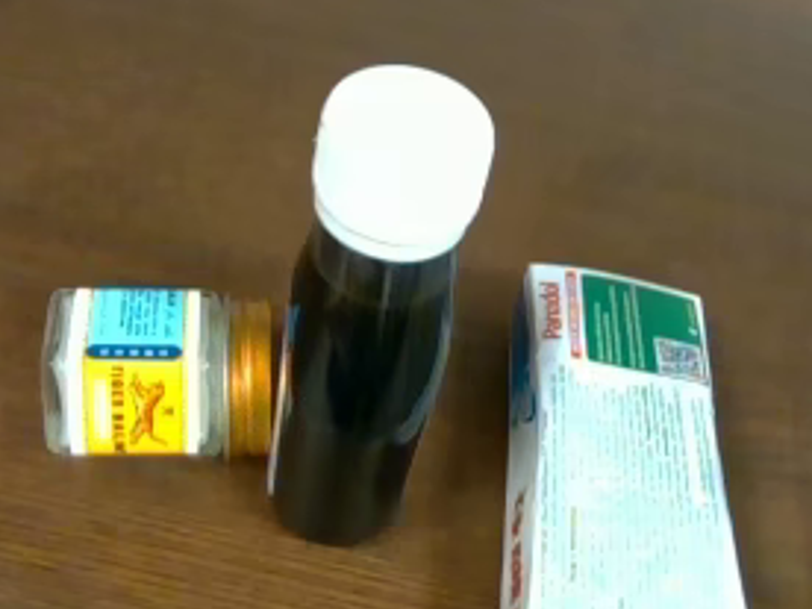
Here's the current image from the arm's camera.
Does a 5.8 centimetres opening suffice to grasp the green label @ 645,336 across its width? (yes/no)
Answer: yes
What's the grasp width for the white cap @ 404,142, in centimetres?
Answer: Around 3 centimetres, I'd say.
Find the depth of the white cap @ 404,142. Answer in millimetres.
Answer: Maybe 161 millimetres.
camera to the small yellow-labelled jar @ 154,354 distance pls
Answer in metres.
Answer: I'd estimate 0.21 metres.
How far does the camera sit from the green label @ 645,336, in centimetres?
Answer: 26 centimetres from the camera.
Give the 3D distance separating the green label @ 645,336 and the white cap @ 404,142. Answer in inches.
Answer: 5 inches or so.
